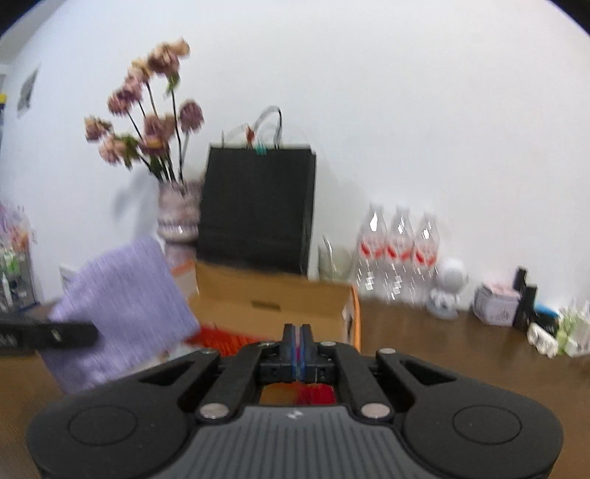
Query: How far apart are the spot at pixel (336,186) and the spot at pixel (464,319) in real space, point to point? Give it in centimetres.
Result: About 44.2 centimetres.
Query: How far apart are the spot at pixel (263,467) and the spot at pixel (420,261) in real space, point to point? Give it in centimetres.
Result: About 59.5 centimetres.
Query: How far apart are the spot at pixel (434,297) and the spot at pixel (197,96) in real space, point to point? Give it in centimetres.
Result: About 83.3 centimetres.
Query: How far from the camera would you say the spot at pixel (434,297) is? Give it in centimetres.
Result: About 58.7 centimetres.
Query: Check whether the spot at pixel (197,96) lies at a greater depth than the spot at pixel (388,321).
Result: Yes.
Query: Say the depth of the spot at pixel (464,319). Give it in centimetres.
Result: About 55.0 centimetres.
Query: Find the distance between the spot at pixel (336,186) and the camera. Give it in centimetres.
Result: About 62.4 centimetres.
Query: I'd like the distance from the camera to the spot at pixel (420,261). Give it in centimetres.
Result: About 56.2 centimetres.
